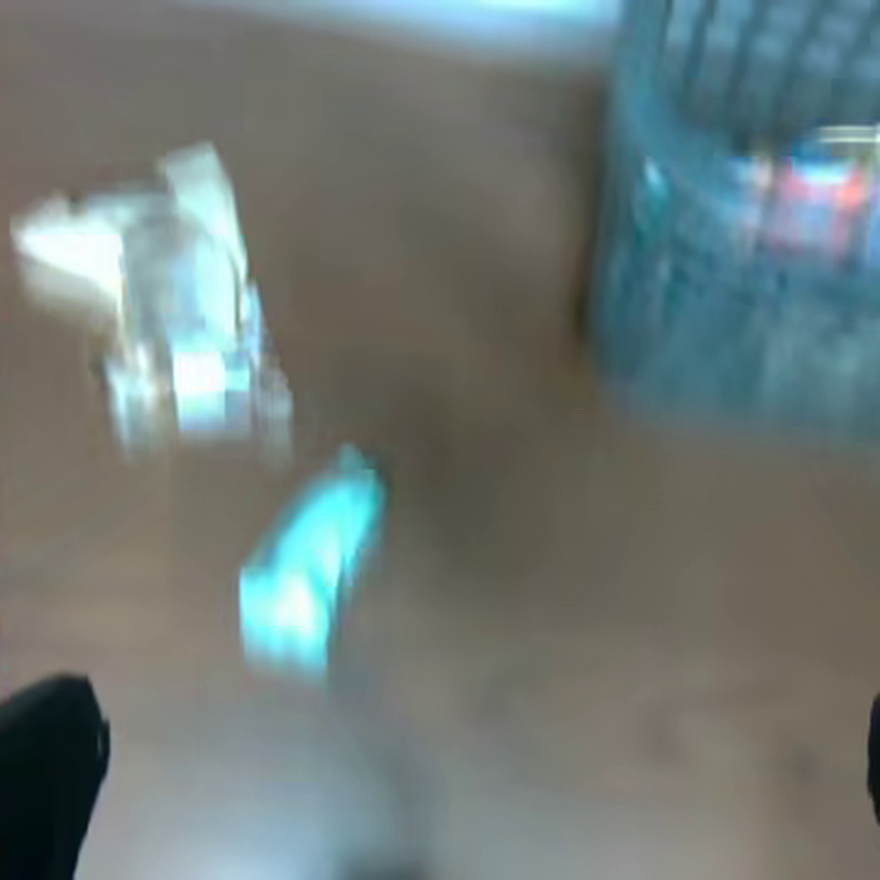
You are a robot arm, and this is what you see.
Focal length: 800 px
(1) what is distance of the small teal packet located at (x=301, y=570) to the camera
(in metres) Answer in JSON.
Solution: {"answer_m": 0.491}
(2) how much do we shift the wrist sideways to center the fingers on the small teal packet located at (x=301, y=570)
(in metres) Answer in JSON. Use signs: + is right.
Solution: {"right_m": -0.113}
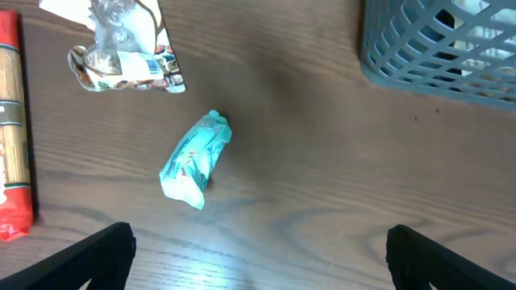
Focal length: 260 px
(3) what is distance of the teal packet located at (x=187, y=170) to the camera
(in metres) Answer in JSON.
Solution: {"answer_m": 0.290}
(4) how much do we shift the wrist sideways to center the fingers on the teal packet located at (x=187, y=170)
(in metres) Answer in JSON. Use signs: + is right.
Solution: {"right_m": -0.080}
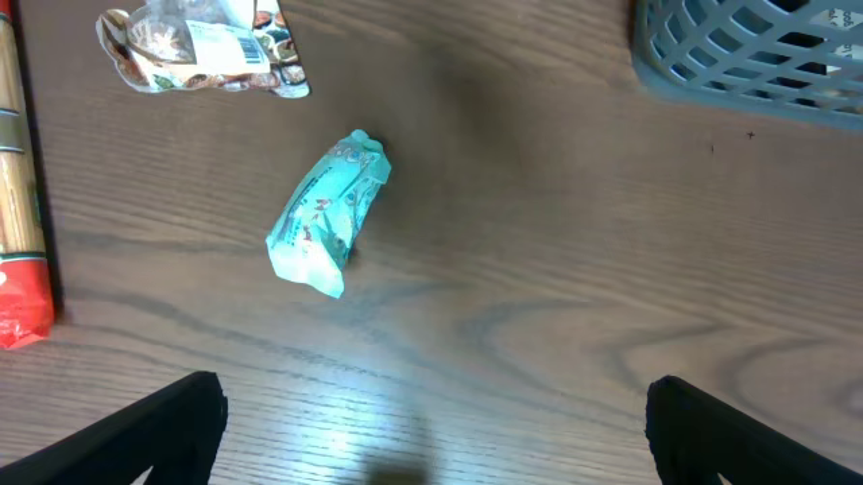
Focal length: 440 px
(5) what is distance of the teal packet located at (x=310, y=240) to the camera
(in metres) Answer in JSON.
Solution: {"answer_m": 0.278}
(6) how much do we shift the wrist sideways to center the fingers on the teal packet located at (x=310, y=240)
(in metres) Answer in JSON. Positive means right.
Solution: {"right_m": -0.078}
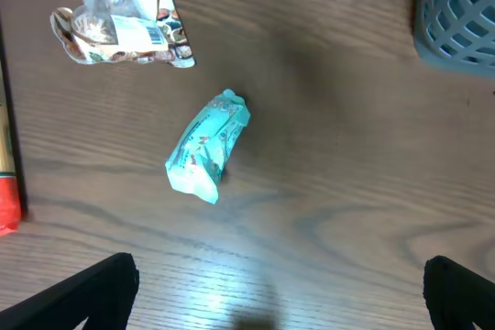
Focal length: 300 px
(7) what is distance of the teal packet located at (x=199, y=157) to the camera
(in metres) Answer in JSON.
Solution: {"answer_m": 0.281}
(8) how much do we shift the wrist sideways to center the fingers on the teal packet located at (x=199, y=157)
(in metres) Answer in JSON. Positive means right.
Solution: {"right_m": -0.075}
